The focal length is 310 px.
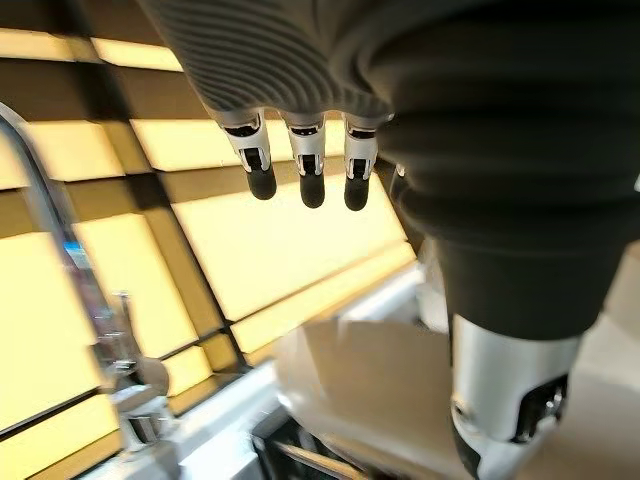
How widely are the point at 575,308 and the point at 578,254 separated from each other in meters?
0.013

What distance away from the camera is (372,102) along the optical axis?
0.077 meters

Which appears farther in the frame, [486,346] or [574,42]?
[486,346]

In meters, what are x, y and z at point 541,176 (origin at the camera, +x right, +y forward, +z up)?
(0.034, 0.049, 0.013)

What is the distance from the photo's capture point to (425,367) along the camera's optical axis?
115 mm

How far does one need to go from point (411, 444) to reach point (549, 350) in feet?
0.217

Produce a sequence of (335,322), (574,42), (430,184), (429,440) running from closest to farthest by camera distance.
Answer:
(574,42)
(430,184)
(429,440)
(335,322)

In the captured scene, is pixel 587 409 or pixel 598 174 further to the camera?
pixel 587 409

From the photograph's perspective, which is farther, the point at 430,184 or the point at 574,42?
the point at 430,184

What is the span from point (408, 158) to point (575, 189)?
1.07 inches

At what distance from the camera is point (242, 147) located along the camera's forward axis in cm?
13.3

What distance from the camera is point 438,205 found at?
0.061 metres

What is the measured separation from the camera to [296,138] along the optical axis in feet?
0.495

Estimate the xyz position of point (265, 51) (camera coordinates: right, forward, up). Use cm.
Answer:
(-1.2, 6.4, 4.2)

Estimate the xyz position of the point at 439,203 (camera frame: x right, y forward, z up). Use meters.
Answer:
(0.022, 0.060, 0.011)

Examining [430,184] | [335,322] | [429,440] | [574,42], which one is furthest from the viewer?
[335,322]

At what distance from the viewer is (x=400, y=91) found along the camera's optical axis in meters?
0.055

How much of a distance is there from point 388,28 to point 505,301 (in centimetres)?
5.3

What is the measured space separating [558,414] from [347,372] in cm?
7.6

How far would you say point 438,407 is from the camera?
108mm

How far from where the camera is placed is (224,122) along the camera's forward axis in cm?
10.2

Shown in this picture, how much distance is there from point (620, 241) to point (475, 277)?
0.023 meters

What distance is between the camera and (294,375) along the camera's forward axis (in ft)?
0.489
